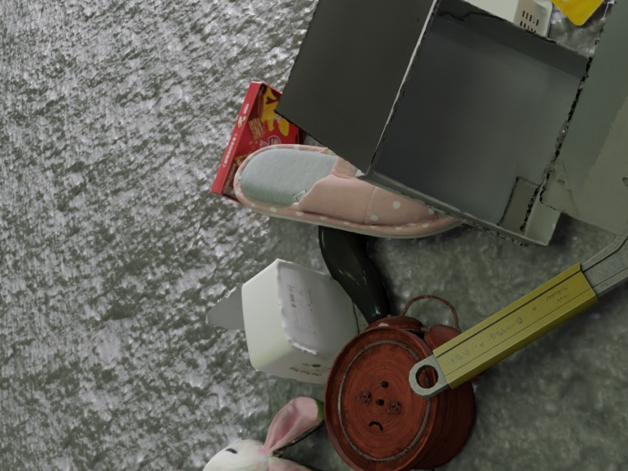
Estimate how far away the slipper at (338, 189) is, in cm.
73.9
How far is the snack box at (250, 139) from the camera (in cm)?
87.1
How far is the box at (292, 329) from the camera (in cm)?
75.5
